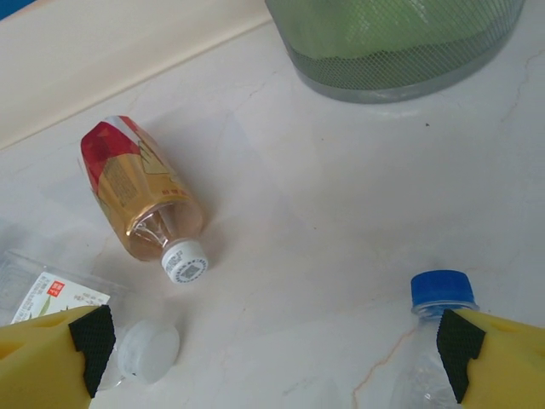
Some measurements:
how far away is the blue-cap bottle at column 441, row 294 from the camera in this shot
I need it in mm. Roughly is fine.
Roughly 169 mm
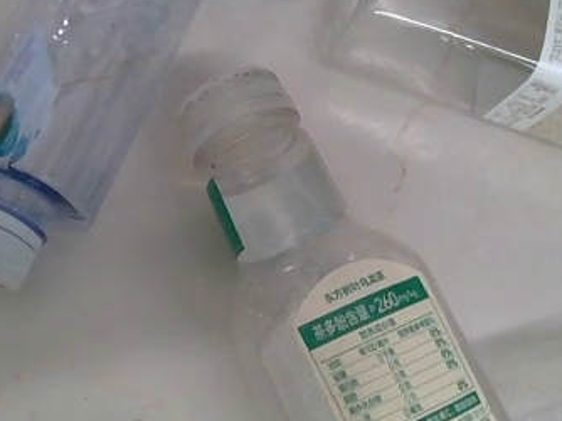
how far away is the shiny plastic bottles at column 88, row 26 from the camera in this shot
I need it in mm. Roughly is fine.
Roughly 211 mm
